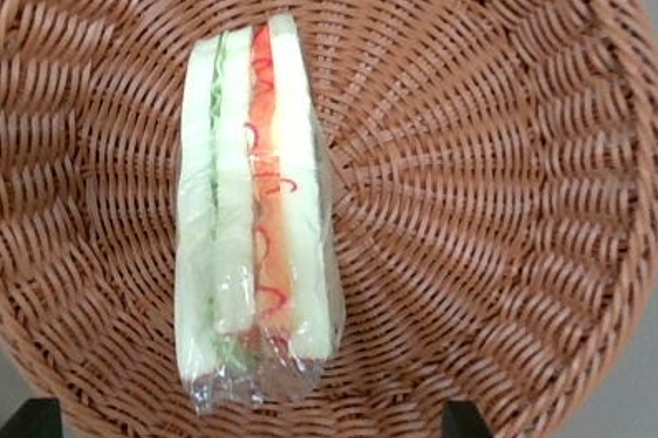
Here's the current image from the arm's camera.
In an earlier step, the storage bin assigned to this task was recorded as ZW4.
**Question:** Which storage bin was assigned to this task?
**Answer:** Bin ZW4.

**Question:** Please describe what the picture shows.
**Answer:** The picture shows a sandwich in clear plastic wrapping lying in a round, brown woven basket, with two dark gripper tips visible at the bottom edge.

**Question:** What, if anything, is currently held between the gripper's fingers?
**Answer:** The gripper is not holding anything.

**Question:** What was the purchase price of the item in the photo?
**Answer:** The price cannot be determined from the photo.

**Question:** What planar move lines the claw up with the round reddish-brown basket located at (516,47), no forward motion?
**Answer:** right by 10.8 centimeters; up by 10.1 centimeters

